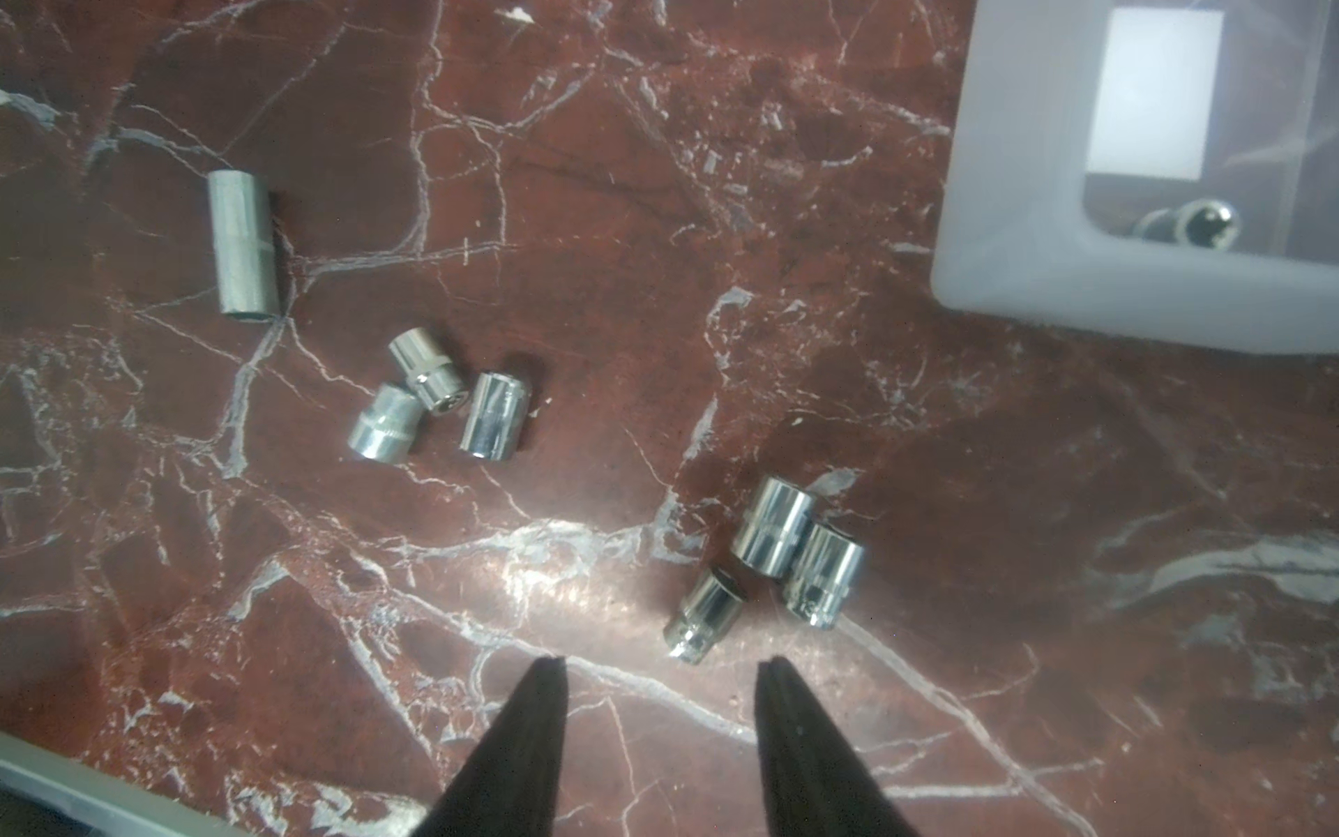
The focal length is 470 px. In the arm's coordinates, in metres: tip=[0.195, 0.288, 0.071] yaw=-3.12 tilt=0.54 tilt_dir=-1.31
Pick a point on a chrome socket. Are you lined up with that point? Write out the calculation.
Chrome socket: at (713, 602)
Going straight down, the gripper lands at: (683, 601)
Offset right in the picture ≈ 0.009 m
Offset up in the picture ≈ 0.001 m
Picture right, in the arm's axes = (cos(yaw), sin(yaw)) = (cos(-3.12), sin(-3.12)) = (-1.000, -0.022)
Picture up, in the arm's axes = (-sin(yaw), cos(yaw)) = (0.022, -1.000)
Move = offset right × picture right + offset up × picture up = 0.009 × (-1.000, -0.022) + 0.001 × (0.022, -1.000) = (-0.009, -0.001) m
Target = tip + move = (0.195, 0.288) + (-0.009, -0.001) = (0.186, 0.287) m
Length of the move = √((-0.009)² + (-0.001)²) = 0.009 m
Lined up (within 0.02 m)? 0.009 < 0.02, so yes
